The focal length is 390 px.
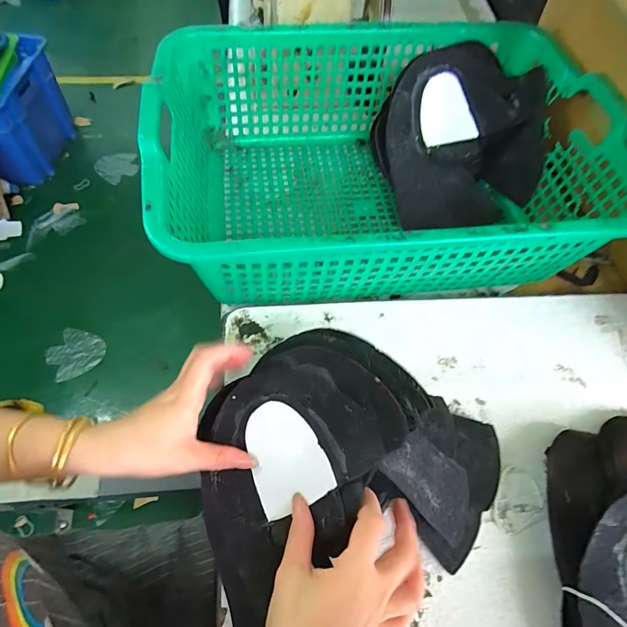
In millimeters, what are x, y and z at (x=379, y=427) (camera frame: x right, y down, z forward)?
(48, 84, 282)

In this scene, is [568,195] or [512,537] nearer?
[512,537]

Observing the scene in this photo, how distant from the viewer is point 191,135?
494mm

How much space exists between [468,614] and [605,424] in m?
0.23

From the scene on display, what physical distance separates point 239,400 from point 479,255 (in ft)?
0.88

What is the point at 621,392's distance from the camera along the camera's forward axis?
0.41m

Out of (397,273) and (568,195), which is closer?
(397,273)

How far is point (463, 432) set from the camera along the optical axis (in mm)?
369

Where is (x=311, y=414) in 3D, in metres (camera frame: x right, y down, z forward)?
(-0.002, 0.082, 0.307)

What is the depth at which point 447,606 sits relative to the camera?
304 millimetres

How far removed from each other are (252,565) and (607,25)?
808 mm

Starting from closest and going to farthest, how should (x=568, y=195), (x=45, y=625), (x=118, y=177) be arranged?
(x=45, y=625)
(x=568, y=195)
(x=118, y=177)

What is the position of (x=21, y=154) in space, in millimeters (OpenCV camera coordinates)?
(-1077, -577, 1447)

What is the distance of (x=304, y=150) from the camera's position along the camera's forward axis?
0.60 metres

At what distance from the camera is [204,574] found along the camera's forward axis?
1.371 ft

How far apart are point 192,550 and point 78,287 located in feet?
4.29

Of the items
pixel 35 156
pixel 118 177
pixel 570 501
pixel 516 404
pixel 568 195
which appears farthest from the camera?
pixel 118 177

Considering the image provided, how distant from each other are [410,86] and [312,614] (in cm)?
59.5

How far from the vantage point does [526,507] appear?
1.137 ft

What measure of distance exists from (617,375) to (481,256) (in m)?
0.20

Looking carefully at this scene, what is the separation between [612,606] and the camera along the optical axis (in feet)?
0.92

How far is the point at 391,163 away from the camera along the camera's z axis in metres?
0.54

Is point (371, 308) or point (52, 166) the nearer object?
point (371, 308)
